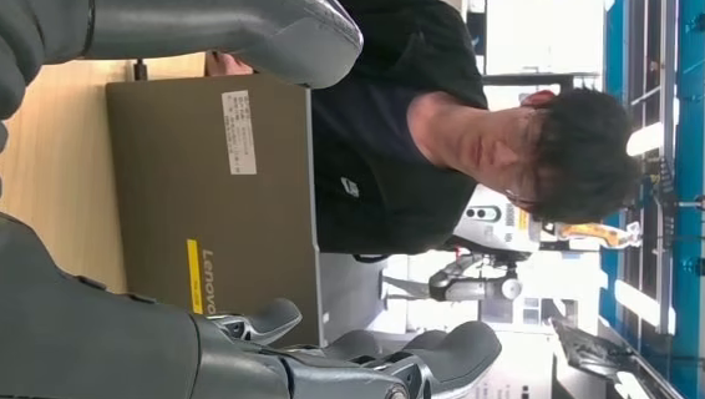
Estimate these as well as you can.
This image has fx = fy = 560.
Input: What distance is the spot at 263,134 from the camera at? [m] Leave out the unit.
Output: 0.497
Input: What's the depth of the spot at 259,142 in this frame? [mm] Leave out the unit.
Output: 502
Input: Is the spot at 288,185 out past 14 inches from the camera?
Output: Yes
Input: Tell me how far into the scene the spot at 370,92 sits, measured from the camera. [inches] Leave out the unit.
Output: 34.3
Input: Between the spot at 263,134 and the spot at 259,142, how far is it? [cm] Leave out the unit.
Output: 1.0
